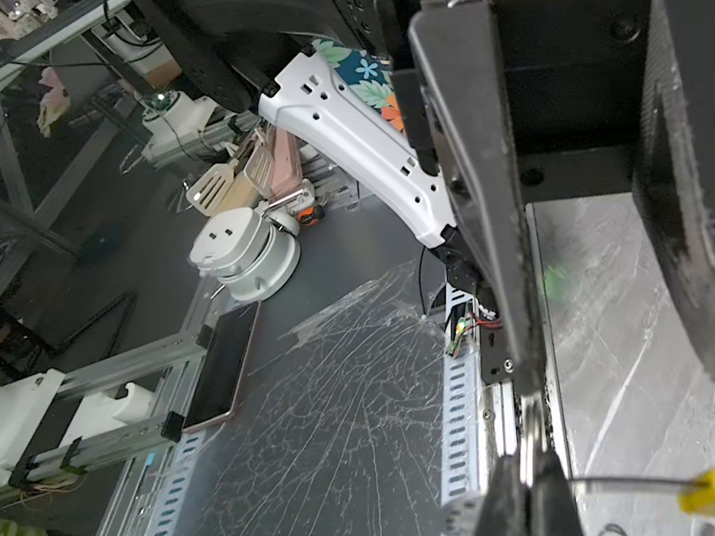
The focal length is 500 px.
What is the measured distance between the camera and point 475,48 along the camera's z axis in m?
0.109

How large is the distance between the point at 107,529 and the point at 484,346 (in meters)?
0.506

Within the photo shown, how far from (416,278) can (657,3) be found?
57.9cm

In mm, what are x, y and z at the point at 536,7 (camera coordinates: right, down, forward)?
(43, -61, 113)

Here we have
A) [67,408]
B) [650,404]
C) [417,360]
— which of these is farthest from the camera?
[67,408]

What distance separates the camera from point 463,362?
564mm

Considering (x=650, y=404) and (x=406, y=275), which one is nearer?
(x=650, y=404)

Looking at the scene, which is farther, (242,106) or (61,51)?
(61,51)

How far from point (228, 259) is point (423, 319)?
30.9cm

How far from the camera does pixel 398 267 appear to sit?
70.8 cm

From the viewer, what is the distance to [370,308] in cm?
69.5

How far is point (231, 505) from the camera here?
663 mm

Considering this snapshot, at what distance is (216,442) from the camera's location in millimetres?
734

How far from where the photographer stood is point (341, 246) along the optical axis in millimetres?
807

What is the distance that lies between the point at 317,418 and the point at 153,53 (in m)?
0.588

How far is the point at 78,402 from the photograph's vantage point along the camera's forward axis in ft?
3.198

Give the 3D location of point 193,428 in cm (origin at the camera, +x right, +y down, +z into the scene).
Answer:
(-18.8, 18.4, 76.8)

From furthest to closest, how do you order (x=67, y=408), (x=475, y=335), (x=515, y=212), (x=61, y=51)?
(x=67, y=408)
(x=61, y=51)
(x=475, y=335)
(x=515, y=212)

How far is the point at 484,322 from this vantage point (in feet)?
1.833

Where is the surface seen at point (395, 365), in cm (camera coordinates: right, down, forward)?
(5.0, 10.6, 62.0)

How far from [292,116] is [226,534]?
43.4cm

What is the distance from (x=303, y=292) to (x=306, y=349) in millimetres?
97

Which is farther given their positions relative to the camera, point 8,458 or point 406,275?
point 8,458
